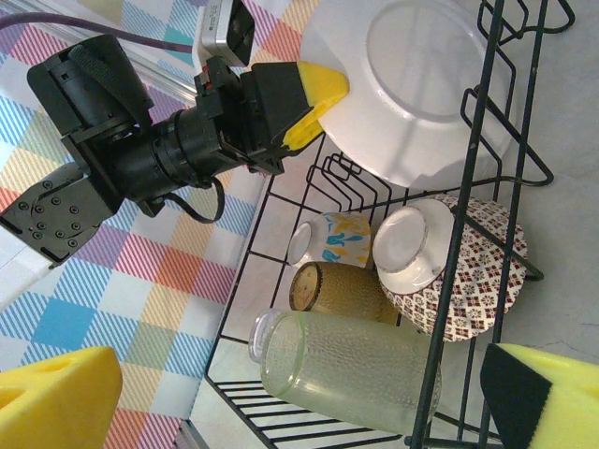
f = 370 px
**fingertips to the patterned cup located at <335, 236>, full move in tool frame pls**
right: 0.040 m, then down: 0.112 m, then forward: 0.282 m

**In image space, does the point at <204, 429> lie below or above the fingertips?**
below

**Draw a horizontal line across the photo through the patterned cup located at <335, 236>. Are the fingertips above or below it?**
below

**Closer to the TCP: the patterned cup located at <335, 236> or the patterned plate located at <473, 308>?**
patterned plate

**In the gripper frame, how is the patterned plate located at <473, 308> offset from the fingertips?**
right: 0.115 m, then down: 0.082 m, then forward: 0.125 m

